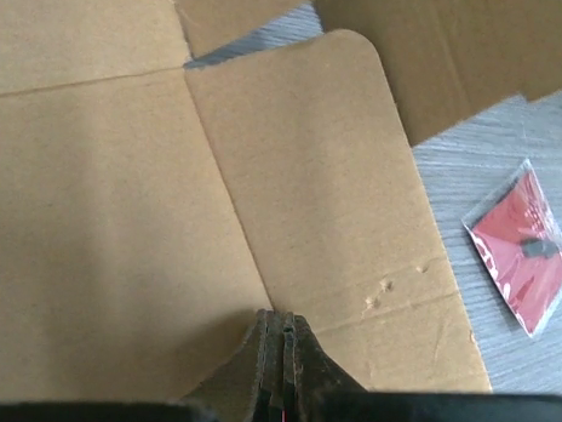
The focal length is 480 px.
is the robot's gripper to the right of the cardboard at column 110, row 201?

yes

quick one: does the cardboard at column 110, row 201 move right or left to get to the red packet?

right

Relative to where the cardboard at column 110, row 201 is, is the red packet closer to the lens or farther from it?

farther

